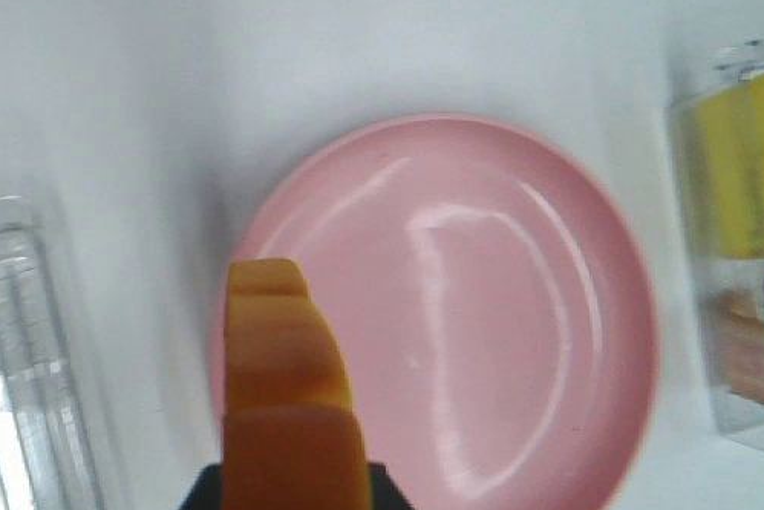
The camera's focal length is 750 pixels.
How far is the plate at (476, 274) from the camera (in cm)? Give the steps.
Real size ≈ 19.9 cm
Opposite edges: (355, 132), (607, 499)
Size in pixels = √((607 − 355)² + (499 − 132)²) = 445 px
Depth = focal length × real size / size in pixels = 750 × 19.9 / 445 = 33.5 cm
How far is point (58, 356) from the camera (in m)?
0.31
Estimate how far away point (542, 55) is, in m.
0.36
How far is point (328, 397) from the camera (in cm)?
9.6
